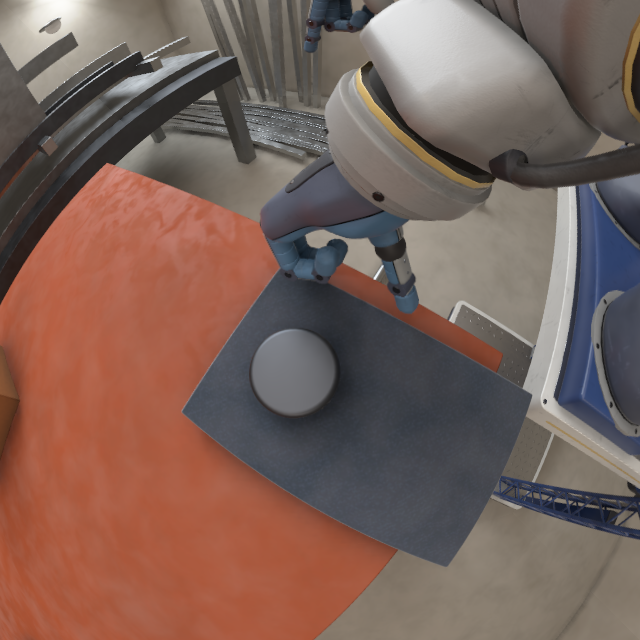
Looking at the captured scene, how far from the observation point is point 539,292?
117.1 centimetres

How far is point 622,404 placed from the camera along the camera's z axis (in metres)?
0.15

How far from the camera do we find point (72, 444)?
0.634 ft

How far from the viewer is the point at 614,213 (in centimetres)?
22.7

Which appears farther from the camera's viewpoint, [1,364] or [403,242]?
[1,364]

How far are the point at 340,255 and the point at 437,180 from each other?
0.339ft

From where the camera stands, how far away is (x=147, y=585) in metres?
0.14

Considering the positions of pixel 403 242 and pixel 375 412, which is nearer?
pixel 403 242

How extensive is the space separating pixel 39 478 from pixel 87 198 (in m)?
0.42

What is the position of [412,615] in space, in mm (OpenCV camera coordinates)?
(388, 1240, 690)

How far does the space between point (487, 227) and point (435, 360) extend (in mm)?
1521

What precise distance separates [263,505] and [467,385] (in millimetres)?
168

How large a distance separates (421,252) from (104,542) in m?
1.44

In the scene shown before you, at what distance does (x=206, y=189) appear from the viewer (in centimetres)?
157.7

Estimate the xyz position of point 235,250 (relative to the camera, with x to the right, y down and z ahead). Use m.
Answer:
(-0.079, -0.065, 0.255)

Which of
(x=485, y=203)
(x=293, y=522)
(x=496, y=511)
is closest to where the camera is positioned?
(x=293, y=522)

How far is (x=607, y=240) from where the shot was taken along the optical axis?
22.0 centimetres

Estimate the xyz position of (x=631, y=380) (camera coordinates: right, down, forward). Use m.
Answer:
(0.267, 0.052, 0.135)

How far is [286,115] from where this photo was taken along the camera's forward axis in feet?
5.73

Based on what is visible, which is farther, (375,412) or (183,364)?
(183,364)

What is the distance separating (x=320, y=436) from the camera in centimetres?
17.1

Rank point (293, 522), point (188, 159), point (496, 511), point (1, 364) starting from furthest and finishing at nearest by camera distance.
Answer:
1. point (188, 159)
2. point (496, 511)
3. point (1, 364)
4. point (293, 522)

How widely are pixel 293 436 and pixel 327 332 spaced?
7.4cm
